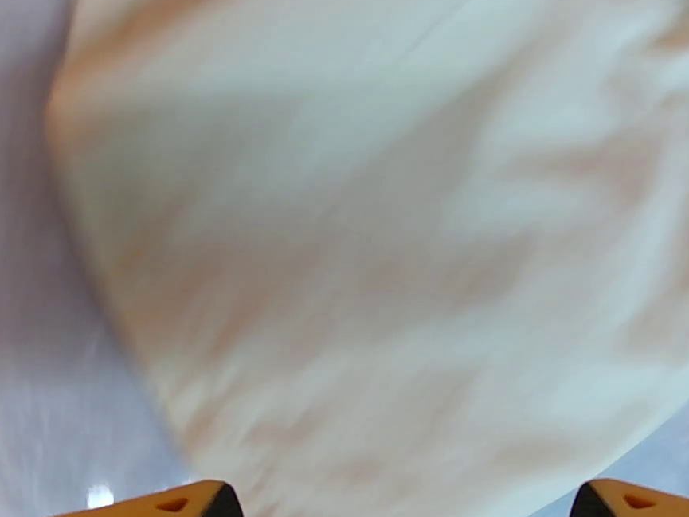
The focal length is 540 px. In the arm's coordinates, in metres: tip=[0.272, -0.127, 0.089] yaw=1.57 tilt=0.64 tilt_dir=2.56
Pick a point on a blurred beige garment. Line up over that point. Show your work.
Blurred beige garment: at (424, 192)
Where the gripper would land: (267, 384)
Gap right in the picture ≈ 0.056 m
Gap up in the picture ≈ 0.065 m
Picture right, in the arm's axes = (cos(yaw), sin(yaw)) = (cos(1.57), sin(1.57)) = (0.001, 1.000)
Picture up, in the arm's axes = (-sin(yaw), cos(yaw)) = (-1.000, 0.001)
Move = gap right · picture right + gap up · picture up = 0.056 · (0.001, 1.000) + 0.065 · (-1.000, 0.001) = (-0.065, 0.056) m
Goal = tip + move = (0.272, -0.127) + (-0.065, 0.056) = (0.207, -0.071) m
Length of the move = √((-0.065)² + 0.056²) = 0.086 m
Lined up already (within 0.02 m)? 0.086 ≥ 0.02, so no
